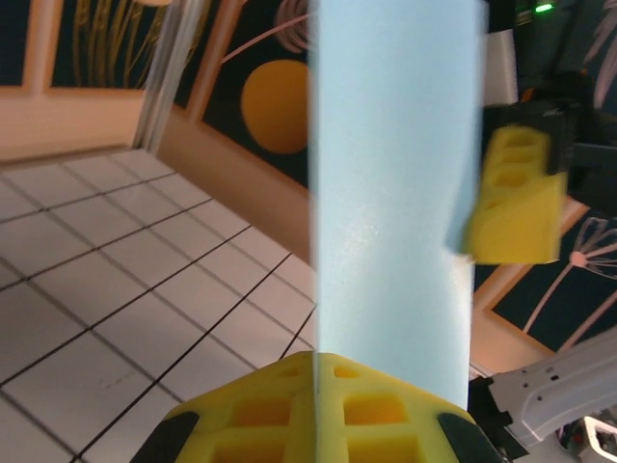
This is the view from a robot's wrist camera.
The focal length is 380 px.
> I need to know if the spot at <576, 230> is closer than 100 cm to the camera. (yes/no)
Yes
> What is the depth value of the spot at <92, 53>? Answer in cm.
I'd say 63.5 cm.
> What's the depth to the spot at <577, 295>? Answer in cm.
The spot at <577, 295> sits about 66.0 cm away.
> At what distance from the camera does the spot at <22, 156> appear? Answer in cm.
It's 62.2 cm away.
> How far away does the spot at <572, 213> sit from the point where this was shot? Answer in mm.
Somewhere near 630 mm.
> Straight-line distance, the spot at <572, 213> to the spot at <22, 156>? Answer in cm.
I'd say 91.6 cm.
